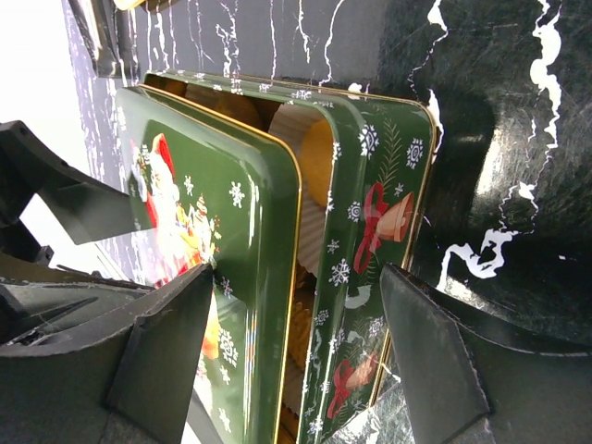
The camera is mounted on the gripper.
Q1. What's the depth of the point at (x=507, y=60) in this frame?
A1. 11.7 cm or so.

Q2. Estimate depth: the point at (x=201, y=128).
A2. 14.3 cm, roughly.

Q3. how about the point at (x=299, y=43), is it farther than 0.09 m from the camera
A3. Yep

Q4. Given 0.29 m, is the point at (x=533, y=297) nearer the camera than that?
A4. Yep

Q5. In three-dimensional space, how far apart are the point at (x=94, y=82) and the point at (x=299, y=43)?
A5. Roughly 46.0 cm in a straight line.

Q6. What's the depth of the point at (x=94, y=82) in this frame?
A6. 52.0 cm.

